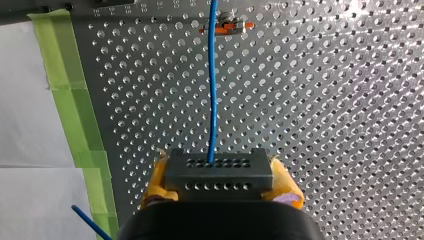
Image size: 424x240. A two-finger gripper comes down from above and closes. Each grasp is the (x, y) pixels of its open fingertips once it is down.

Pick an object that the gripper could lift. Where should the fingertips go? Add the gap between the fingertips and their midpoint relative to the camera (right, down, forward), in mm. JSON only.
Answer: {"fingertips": [[198, 27], [233, 52]], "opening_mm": 34, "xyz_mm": [2, -71, 241]}

